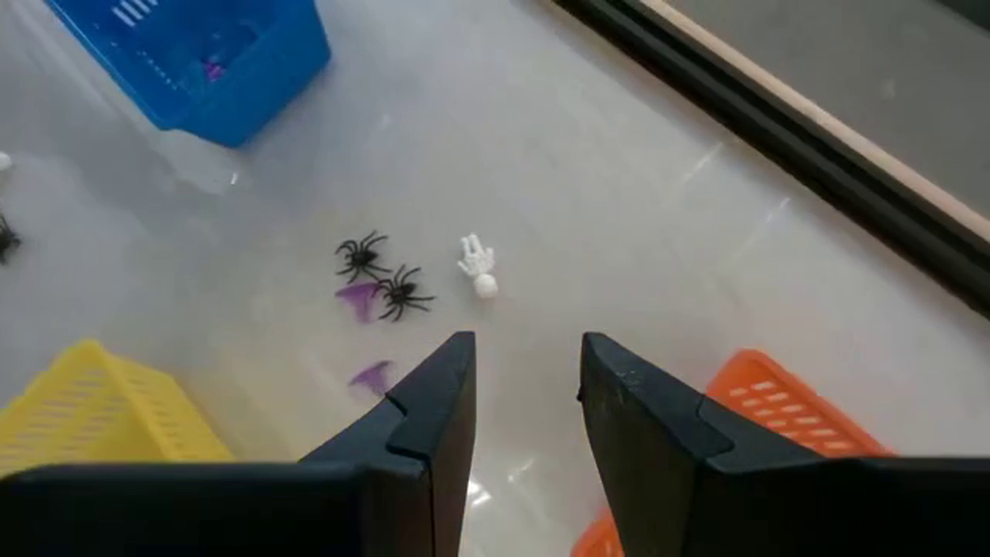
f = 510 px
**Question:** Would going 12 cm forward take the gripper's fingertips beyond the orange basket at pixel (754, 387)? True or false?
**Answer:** True.

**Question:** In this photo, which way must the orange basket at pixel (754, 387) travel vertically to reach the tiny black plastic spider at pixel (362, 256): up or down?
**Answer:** up

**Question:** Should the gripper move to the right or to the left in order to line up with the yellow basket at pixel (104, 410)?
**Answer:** left

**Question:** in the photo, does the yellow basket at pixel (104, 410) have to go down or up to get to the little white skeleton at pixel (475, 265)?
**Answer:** up

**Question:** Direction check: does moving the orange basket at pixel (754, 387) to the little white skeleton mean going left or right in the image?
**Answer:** left

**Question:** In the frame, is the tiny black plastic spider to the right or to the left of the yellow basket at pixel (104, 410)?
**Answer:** right

